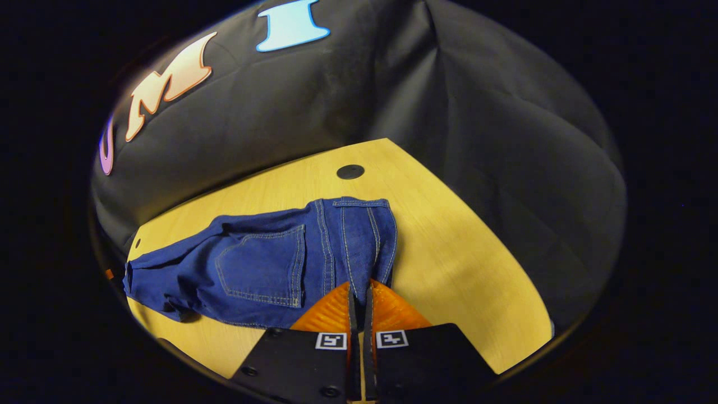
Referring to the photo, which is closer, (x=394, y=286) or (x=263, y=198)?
(x=394, y=286)

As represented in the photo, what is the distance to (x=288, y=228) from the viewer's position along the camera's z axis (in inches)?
8.36

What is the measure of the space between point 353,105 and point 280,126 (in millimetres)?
183

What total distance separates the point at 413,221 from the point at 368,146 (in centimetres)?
28.6

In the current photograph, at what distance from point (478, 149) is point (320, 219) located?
0.488 meters

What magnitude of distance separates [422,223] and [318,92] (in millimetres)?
368

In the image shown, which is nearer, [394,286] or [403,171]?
[394,286]

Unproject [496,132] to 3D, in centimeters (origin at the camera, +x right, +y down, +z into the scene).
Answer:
(35.7, -22.1, 32.5)

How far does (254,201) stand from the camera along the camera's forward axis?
0.311 metres

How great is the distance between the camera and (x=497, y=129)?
31.8 cm

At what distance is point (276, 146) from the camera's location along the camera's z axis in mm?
378

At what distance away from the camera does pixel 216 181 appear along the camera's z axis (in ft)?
1.185

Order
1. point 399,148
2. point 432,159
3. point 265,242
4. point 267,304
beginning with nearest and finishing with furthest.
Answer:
1. point 267,304
2. point 265,242
3. point 399,148
4. point 432,159

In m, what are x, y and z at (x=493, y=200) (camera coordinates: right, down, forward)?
(0.417, -0.024, 0.442)

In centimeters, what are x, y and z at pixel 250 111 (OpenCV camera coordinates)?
(-23.5, -23.6, 28.6)

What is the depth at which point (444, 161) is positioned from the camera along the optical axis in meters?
0.544

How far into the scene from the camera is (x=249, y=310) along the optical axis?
130 mm

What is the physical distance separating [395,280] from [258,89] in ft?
1.486

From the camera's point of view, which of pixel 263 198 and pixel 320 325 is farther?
pixel 263 198

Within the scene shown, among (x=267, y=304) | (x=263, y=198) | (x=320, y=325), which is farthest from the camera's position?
(x=263, y=198)

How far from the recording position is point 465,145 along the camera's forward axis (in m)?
0.446

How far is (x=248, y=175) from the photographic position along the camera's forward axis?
0.399 meters

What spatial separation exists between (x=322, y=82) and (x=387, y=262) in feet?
1.344
